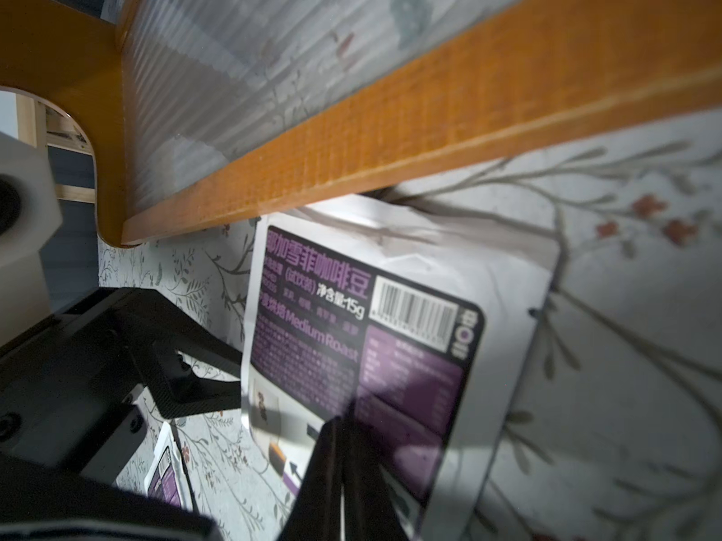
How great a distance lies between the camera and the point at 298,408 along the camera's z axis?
10.5 cm

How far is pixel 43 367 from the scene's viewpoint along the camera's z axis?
0.323ft

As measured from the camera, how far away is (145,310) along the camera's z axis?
0.407ft

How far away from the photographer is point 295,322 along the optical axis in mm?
103

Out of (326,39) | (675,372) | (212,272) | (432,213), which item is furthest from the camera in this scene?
(212,272)

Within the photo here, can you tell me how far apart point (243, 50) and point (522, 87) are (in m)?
0.138

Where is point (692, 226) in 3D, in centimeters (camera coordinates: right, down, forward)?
(5.3, -0.7, 5.1)

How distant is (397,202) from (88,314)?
0.130m

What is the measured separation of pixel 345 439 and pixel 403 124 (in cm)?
7.5

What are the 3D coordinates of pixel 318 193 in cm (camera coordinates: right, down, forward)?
(-1.2, -1.9, 8.0)

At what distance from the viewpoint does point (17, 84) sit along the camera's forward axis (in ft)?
0.691

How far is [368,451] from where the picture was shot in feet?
0.255

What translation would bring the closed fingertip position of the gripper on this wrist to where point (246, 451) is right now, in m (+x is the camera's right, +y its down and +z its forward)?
(-0.057, 0.039, 0.062)

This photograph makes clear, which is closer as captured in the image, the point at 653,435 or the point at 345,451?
the point at 653,435

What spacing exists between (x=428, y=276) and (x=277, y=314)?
6.1 cm

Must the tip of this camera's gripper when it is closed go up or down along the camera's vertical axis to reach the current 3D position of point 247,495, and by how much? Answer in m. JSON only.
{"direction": "down", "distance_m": 0.060}

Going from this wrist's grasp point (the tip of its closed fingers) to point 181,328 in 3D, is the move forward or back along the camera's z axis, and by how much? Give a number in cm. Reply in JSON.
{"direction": "forward", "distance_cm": 3.0}

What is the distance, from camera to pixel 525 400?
0.224 ft

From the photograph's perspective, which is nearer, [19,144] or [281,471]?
[19,144]

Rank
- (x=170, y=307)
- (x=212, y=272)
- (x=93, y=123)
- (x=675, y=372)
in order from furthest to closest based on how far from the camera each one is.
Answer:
1. (x=93, y=123)
2. (x=212, y=272)
3. (x=170, y=307)
4. (x=675, y=372)

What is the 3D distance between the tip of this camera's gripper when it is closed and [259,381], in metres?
0.045

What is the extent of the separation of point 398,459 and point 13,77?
347mm

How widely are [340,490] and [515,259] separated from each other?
0.063 m

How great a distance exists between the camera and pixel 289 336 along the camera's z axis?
0.347 feet

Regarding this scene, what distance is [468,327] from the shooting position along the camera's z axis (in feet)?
0.225

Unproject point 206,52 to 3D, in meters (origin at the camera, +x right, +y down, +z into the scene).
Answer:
(-0.088, -0.116, 0.166)

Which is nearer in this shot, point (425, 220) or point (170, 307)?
point (425, 220)
